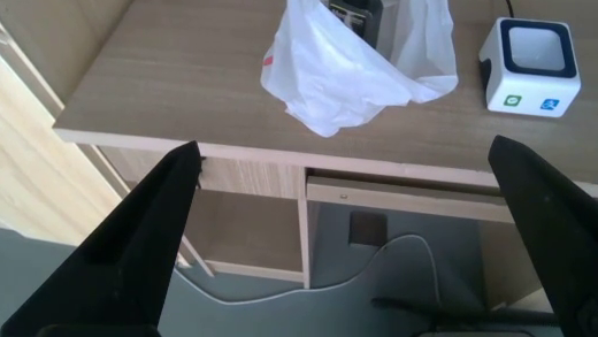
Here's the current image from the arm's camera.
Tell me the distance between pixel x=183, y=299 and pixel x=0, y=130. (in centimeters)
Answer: 66.2 cm
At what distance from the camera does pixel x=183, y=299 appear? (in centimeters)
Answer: 108.5 cm
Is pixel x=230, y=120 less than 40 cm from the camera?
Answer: no
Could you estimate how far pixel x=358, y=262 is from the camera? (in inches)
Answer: 44.0 in
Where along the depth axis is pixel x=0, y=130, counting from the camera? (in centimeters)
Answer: 60.5 cm
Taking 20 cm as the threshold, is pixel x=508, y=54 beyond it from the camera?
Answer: yes
